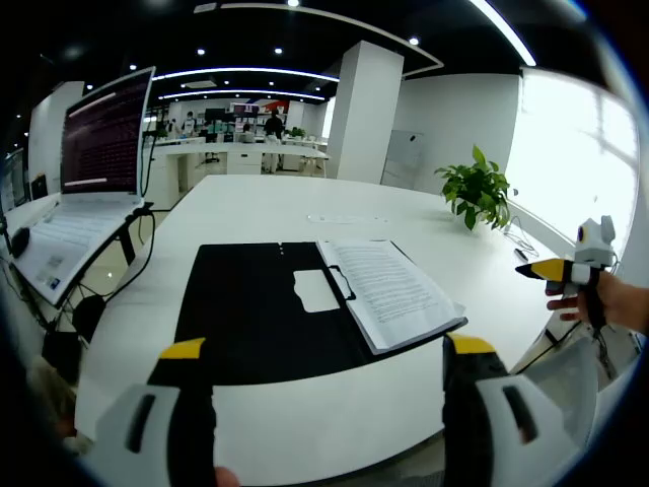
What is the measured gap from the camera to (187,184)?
8.709ft

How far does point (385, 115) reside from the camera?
2.631 m

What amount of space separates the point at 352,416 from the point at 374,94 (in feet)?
10.700

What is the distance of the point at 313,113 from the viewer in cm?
611.7

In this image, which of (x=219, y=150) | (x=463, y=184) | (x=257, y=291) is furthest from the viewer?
(x=219, y=150)

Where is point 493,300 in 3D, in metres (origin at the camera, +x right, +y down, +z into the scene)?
(0.413, 0.142, 0.397)

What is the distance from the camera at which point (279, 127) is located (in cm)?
397.2

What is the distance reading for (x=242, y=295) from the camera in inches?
12.69

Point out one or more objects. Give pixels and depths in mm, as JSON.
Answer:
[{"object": "folder", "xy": [264, 315], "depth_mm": 298}, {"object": "potted plant", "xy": [478, 188], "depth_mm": 742}]

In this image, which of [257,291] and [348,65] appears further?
[348,65]

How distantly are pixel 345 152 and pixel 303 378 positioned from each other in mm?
2944

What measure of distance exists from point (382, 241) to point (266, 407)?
1.565ft

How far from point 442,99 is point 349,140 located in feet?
5.692

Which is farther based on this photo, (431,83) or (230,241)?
(431,83)

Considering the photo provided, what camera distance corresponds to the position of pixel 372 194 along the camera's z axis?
1047 mm

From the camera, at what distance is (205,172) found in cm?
366.8

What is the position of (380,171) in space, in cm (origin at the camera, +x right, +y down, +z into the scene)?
(83.9, -111.7, 313.2)

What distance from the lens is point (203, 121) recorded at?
427.1 cm
